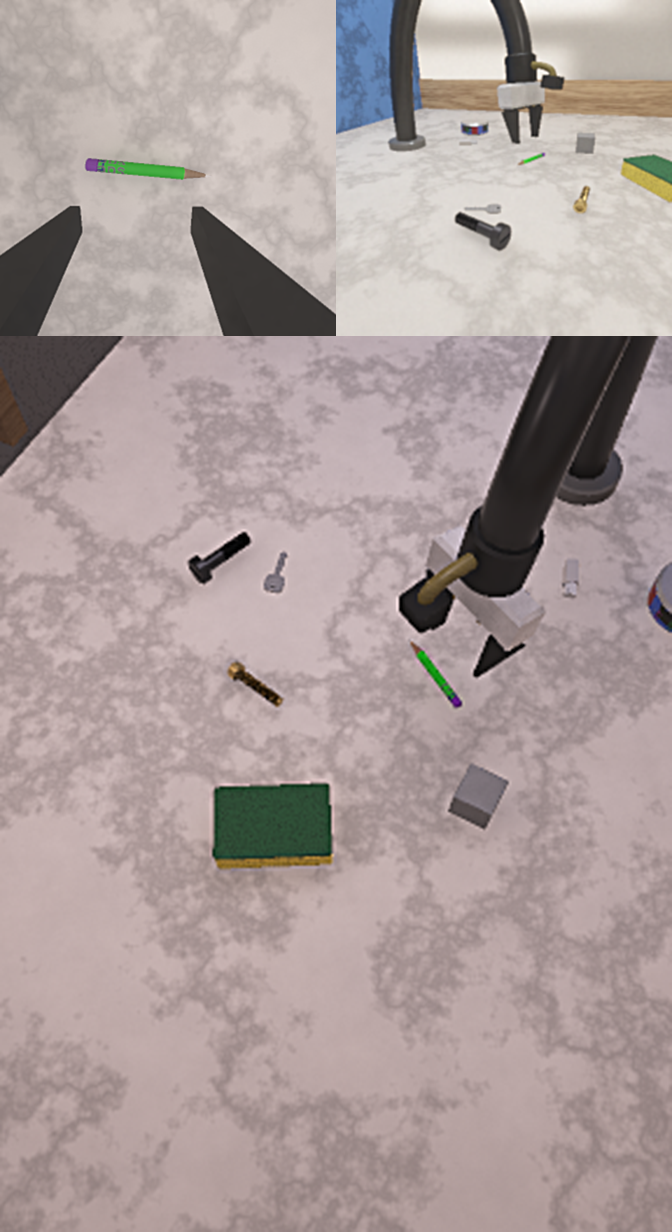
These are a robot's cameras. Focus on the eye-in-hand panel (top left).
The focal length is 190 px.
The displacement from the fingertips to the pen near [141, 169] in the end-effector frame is 0 cm to the right, 2 cm up and 3 cm forward.
